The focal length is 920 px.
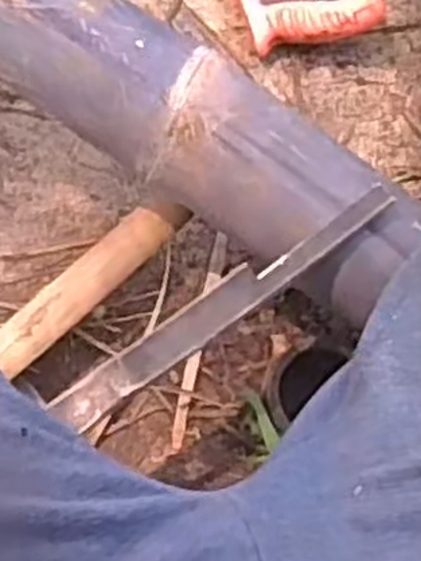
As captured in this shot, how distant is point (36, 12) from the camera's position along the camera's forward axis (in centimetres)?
59.5

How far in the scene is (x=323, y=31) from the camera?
73.9 centimetres

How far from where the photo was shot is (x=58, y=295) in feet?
2.234

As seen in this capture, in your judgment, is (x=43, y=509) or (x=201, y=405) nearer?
(x=43, y=509)

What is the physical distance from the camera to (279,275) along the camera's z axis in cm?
59.5

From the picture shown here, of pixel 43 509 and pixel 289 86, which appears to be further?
pixel 289 86

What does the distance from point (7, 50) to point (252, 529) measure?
34.8 cm

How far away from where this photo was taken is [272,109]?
0.605 metres

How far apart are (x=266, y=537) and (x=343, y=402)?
100mm

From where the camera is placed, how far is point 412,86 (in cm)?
76.4

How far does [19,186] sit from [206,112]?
221 mm

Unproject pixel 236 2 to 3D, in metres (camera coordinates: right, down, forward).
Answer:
(0.022, -0.240, 0.782)

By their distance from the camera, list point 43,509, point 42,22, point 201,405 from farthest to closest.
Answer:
1. point 201,405
2. point 42,22
3. point 43,509

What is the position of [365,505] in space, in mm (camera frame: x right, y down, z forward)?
(75, 108, 460)

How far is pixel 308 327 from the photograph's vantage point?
28.28 inches

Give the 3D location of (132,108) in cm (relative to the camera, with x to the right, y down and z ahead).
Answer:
(-5.1, -11.4, 60.1)

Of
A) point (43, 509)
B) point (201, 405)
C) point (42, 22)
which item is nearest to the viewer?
point (43, 509)

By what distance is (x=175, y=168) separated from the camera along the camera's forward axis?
605 mm

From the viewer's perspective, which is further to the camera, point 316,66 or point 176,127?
point 316,66

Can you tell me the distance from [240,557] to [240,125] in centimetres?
27.8

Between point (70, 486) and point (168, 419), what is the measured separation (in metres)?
0.313

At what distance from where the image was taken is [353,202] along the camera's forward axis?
1.949ft

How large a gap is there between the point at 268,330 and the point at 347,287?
12.7 centimetres
